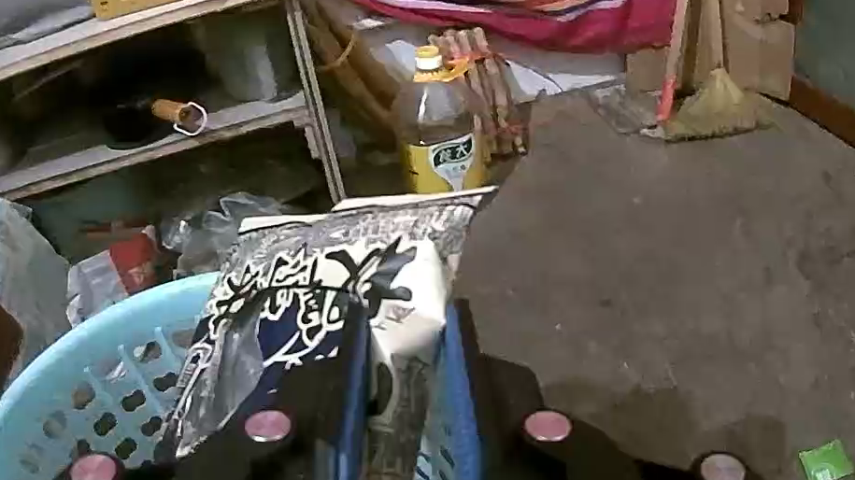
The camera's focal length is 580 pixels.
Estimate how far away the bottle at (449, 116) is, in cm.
108.1
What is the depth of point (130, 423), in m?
0.277
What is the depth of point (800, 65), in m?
1.208
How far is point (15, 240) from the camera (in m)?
0.433
